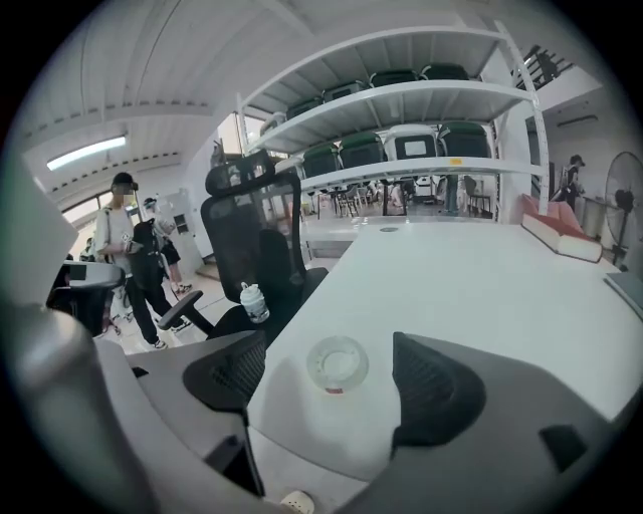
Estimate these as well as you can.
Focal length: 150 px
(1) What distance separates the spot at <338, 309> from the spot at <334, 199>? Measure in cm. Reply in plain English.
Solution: They're about 458.6 centimeters apart.
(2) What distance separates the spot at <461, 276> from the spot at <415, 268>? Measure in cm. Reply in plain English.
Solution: They're about 8.0 centimeters apart.
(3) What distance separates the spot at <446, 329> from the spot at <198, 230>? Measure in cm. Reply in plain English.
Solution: They're about 450.8 centimeters apart.
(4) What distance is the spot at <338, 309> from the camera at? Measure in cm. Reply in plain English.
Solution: Its depth is about 19.4 centimeters.
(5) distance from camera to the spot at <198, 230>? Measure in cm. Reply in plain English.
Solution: I'd say 316.0 centimeters.
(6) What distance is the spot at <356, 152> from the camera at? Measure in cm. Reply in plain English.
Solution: 88.2 centimeters.
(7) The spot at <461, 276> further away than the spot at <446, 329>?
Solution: yes
